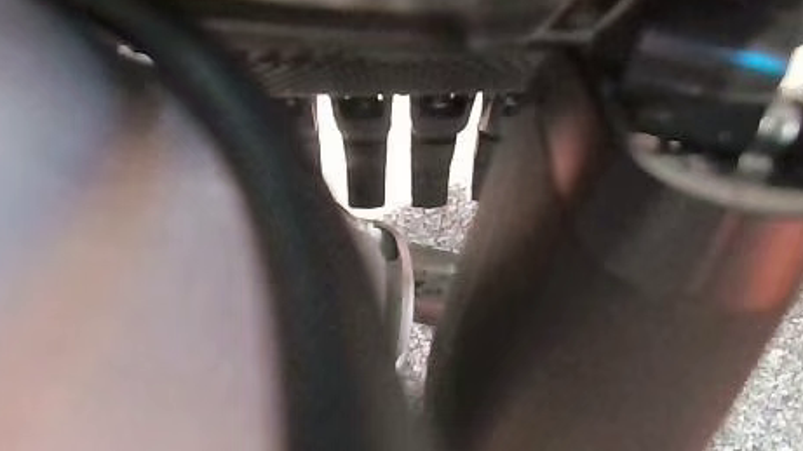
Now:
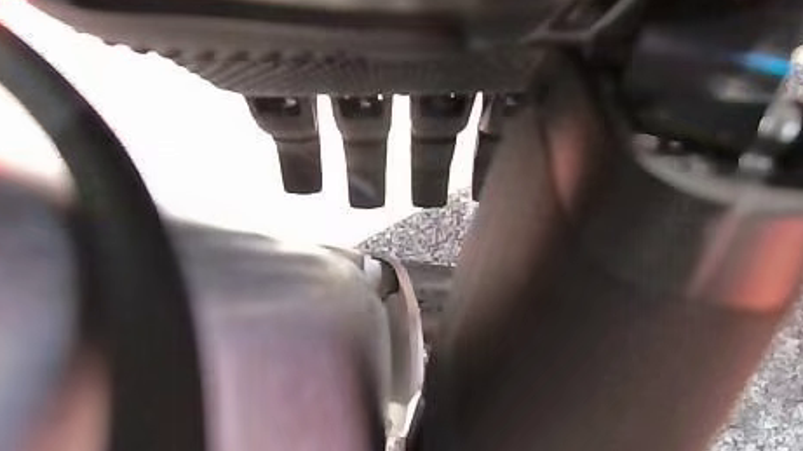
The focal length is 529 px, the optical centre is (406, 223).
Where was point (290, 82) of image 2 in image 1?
on the gripper
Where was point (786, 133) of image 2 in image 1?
on the gripper
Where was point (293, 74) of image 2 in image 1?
on the gripper
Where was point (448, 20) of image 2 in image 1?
on the gripper
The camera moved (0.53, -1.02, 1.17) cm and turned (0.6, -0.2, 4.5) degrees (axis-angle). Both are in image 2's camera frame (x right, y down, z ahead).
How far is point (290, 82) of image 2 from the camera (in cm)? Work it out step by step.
Same point in image 1: it moves with the camera, so can't triangulate
Depth by eye ≈ 8.4 cm
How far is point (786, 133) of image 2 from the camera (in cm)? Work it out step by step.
Same point in image 1: it moves with the camera, so can't triangulate
Depth by eye ≈ 5.9 cm
